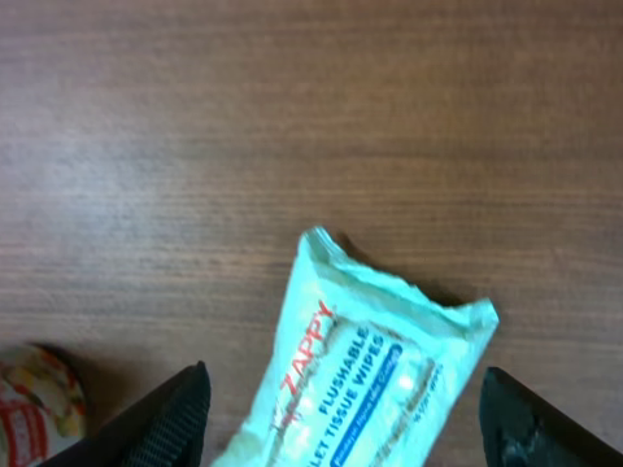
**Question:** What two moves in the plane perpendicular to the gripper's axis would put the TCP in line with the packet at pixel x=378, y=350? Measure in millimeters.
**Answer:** 12 mm right, then 25 mm down

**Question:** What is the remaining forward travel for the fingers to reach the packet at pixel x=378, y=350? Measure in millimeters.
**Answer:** 42 mm

